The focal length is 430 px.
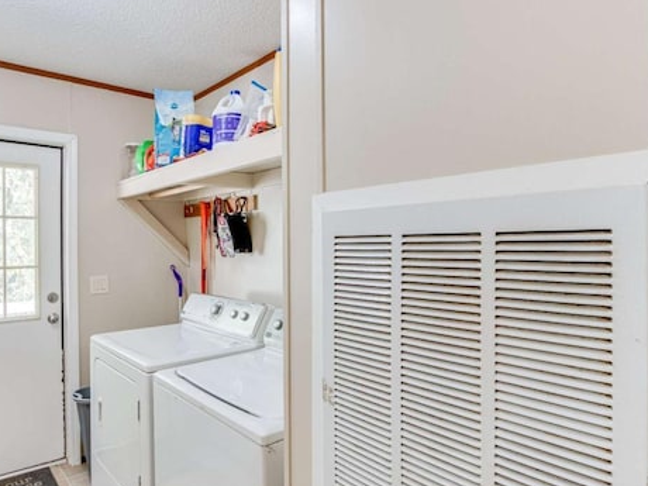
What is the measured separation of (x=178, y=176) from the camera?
2.01 m

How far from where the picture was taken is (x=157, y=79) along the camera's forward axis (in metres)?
2.53

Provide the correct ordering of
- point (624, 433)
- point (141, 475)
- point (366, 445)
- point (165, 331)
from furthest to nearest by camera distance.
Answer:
point (165, 331)
point (141, 475)
point (366, 445)
point (624, 433)

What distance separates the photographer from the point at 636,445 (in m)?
0.55

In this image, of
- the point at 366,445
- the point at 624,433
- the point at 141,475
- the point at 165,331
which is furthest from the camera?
the point at 165,331

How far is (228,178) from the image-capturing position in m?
2.04

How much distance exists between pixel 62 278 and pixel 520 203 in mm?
2630

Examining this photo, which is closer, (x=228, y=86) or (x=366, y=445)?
(x=366, y=445)

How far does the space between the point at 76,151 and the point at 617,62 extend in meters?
2.70

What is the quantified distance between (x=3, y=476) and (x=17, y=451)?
5.5 inches

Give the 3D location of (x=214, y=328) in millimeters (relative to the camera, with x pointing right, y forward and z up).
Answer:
(-590, 2241, -457)

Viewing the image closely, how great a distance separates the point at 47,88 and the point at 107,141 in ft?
1.48

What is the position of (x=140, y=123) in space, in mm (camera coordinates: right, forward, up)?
(-1262, 2765, 819)

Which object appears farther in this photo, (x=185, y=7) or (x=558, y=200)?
(x=185, y=7)

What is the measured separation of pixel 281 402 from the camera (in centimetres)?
138

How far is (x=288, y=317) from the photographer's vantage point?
3.48ft

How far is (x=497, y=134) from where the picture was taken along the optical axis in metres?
0.67

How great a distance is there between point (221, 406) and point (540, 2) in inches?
49.3

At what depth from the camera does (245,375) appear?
1616 mm

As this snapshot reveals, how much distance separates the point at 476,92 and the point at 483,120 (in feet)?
0.16

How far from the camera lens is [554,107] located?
2.04 ft

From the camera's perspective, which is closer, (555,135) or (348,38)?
(555,135)

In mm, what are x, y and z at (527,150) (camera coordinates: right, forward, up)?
(286, 645, 134)
